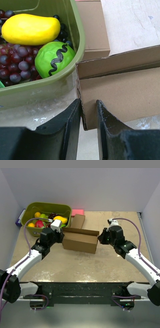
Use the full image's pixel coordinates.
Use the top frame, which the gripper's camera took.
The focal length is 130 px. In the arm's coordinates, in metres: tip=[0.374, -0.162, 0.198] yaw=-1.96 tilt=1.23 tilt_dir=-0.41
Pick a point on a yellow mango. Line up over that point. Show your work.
Yellow mango: at (30, 29)
Spot straight below the gripper: (88, 103)
Offset right in the picture ≈ -0.121 m
Offset up in the picture ≈ 0.163 m
Picture right, in the arm's axes = (cos(yaw), sin(yaw)) = (cos(-1.96), sin(-1.96)) = (-0.379, -0.925)
Picture up, in the arm's axes = (-sin(yaw), cos(yaw)) = (0.925, -0.379)
Move = offset right * picture right + offset up * picture up = -0.121 * (-0.379, -0.925) + 0.163 * (0.925, -0.379) = (0.197, 0.050) m
Goal = tip + move = (0.374, -0.162) + (0.197, 0.050) = (0.571, -0.112) m
Distance to move = sqrt(0.197^2 + 0.050^2) = 0.203 m
Lined up already (within 0.02 m)? 0.203 >= 0.02, so no
